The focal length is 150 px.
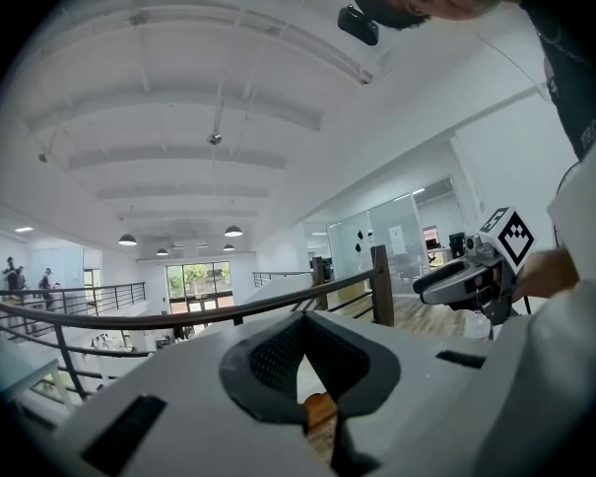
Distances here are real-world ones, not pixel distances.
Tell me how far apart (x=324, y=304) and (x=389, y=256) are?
7.085 ft

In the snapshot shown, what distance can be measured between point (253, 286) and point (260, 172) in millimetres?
5195

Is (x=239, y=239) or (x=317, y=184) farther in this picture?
(x=239, y=239)

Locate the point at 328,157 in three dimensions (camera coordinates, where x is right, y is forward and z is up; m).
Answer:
(0.528, 2.378, 1.421)

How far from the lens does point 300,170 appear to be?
3.149 meters

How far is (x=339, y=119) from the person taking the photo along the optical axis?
205.2 centimetres

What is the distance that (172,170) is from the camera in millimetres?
3008

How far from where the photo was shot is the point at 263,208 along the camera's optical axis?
5.509 m

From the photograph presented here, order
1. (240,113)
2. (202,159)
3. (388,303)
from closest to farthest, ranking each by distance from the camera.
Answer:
1. (388,303)
2. (240,113)
3. (202,159)

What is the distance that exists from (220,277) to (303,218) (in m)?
5.417

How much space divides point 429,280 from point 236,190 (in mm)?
5165

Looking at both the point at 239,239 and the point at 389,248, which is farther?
the point at 239,239

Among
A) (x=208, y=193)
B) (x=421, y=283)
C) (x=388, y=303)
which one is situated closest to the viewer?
(x=421, y=283)

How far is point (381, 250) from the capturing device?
1770 mm

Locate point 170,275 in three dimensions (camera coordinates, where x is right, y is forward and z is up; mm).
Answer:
(-6076, 5789, -1764)

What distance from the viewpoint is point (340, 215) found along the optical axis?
4.370m

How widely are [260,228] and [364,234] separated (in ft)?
12.600

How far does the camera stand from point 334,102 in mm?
2049

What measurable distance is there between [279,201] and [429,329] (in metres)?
4.351

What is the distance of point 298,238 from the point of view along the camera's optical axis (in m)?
4.166

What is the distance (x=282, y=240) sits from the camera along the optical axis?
4.716 m

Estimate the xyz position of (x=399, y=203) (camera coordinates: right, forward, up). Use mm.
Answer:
(2504, 3203, 869)

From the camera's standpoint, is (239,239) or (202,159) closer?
(202,159)
